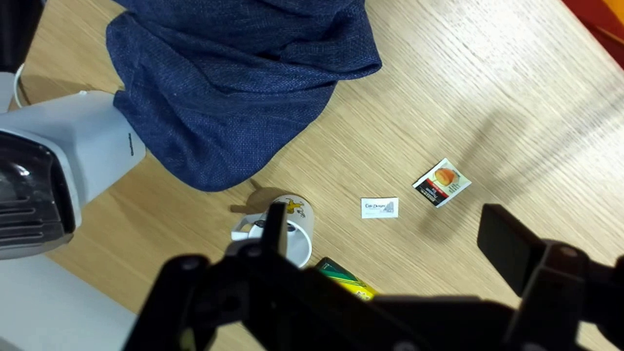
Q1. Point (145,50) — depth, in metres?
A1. 0.473 m

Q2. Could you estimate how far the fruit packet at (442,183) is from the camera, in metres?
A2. 0.534 m

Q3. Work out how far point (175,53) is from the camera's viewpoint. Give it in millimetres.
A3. 453 mm

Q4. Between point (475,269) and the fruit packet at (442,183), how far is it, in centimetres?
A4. 17.6 cm

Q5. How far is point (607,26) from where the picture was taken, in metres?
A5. 0.429 m

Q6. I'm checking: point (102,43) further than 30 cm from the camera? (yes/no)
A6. yes

